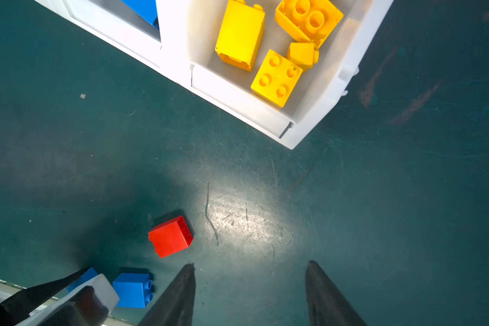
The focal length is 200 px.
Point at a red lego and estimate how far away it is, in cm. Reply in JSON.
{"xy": [170, 237], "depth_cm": 22.3}
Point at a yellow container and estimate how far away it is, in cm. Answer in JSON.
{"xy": [328, 100], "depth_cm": 12.9}
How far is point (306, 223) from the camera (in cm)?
22.4
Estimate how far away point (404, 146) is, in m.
0.203
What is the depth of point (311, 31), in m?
0.174
